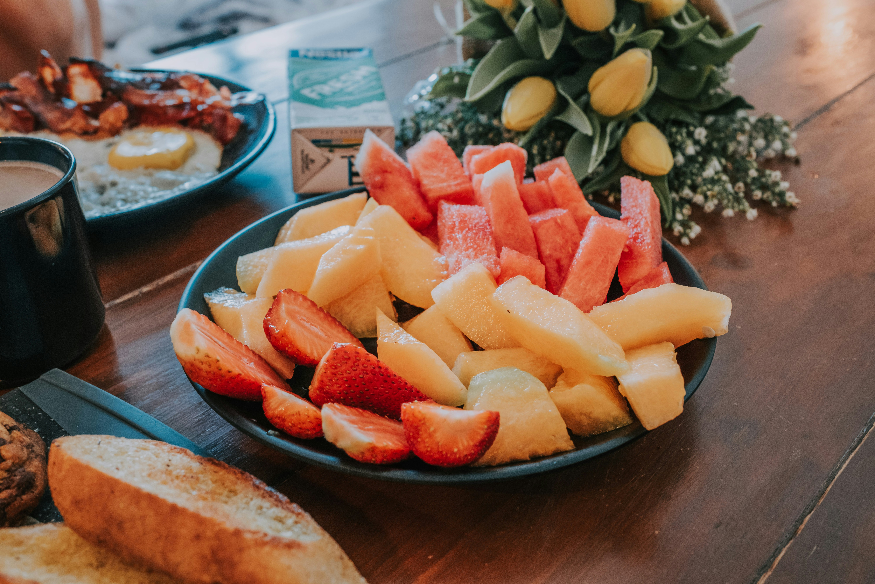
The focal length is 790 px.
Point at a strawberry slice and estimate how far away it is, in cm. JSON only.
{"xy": [360, 382], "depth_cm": 32.6}
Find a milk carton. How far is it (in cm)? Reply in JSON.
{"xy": [332, 114], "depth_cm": 53.4}
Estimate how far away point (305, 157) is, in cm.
53.0
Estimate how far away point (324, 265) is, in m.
0.382
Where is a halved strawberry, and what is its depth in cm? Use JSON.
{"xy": [219, 358], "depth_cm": 32.5}
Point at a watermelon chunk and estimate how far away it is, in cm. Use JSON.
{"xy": [639, 230], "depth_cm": 41.6}
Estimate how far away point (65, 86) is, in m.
0.586
